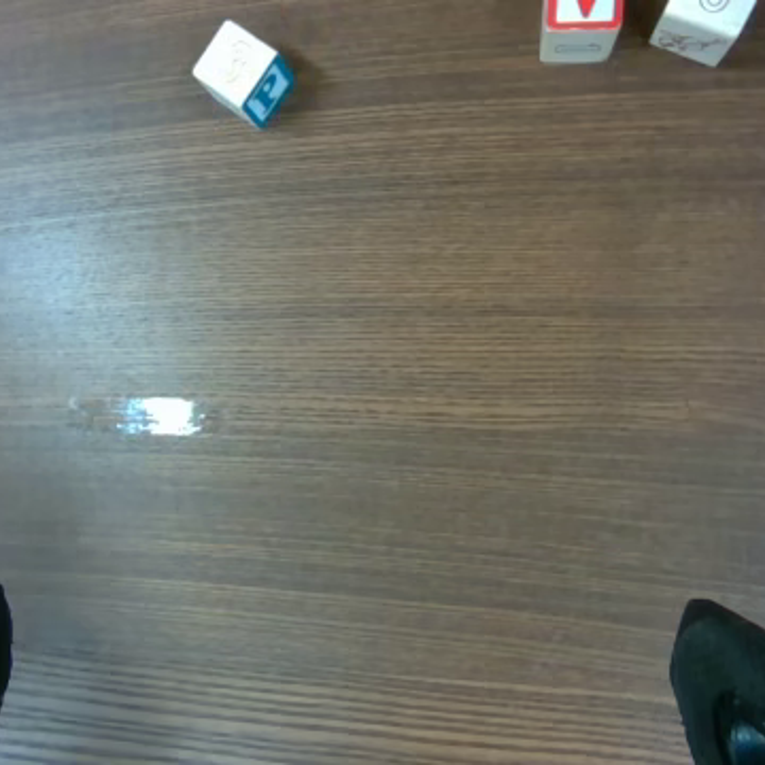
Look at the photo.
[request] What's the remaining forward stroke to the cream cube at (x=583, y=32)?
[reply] Still 9.9in.
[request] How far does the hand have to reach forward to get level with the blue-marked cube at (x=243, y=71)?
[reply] 10.7in.
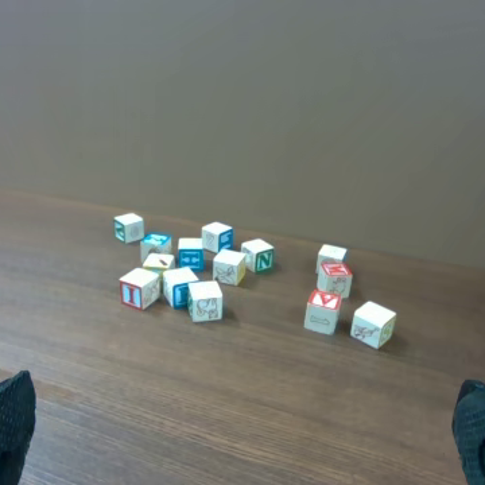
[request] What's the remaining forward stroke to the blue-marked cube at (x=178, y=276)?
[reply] Still 13.2in.
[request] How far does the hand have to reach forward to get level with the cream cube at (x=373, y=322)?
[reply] 10.8in.
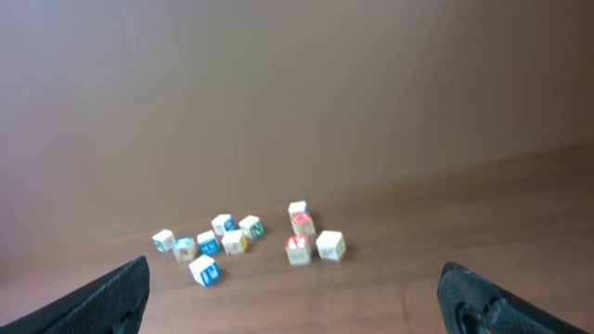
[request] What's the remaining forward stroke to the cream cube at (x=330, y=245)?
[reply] Still 10.8in.
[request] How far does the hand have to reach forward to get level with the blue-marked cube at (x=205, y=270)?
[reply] 10.9in.
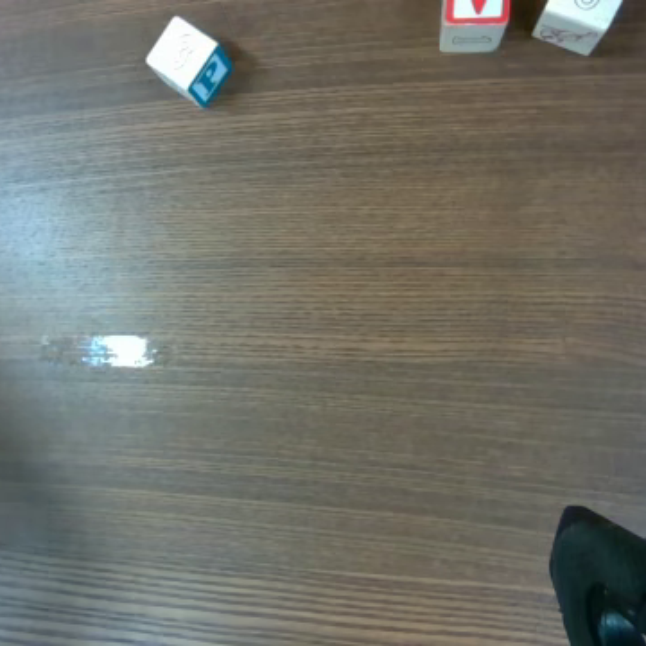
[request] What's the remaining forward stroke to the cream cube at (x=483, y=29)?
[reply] Still 10.0in.
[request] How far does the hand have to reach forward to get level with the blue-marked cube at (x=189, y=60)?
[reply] 10.6in.
